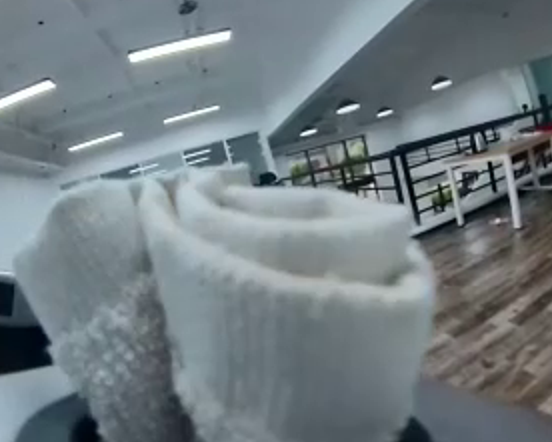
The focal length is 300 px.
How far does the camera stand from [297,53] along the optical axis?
4418mm

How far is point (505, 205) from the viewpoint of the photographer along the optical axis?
3.296 m

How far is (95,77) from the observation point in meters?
4.284

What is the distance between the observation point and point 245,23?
430.3 centimetres

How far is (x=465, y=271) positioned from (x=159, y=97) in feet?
18.019

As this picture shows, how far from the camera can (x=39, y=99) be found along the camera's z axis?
4072mm

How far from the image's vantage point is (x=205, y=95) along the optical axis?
5374mm

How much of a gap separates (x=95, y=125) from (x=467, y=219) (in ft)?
20.304

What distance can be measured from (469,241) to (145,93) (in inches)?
220.96

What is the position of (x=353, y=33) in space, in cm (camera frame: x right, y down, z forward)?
(89.8, -203.8, 293.3)

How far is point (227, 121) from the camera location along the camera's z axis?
5504 millimetres

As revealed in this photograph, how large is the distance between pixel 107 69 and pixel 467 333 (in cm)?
572.0

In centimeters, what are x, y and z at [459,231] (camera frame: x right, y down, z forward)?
(195.4, 12.8, 303.1)

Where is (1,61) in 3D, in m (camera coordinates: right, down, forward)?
(-3.621, -2.109, 2.672)

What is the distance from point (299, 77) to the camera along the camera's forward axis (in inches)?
183.23

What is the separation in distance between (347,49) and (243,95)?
2.841 metres

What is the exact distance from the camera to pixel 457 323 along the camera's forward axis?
1.622 m
